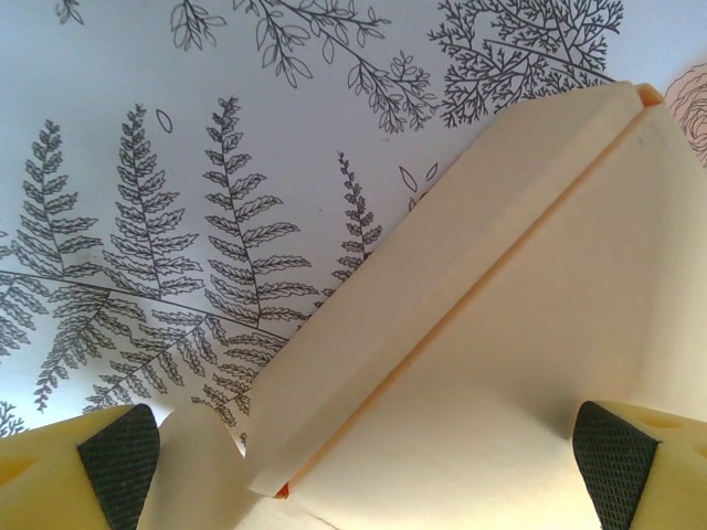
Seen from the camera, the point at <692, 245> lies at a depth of 9.4 centimeters.
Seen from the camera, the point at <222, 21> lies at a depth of 9.3 centimeters.
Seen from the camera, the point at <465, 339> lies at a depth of 8.5 centimeters.
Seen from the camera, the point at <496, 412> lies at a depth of 9.3 centimeters.
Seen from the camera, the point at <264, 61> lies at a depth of 9.7 centimeters.
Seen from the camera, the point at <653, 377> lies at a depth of 10.3 centimeters.
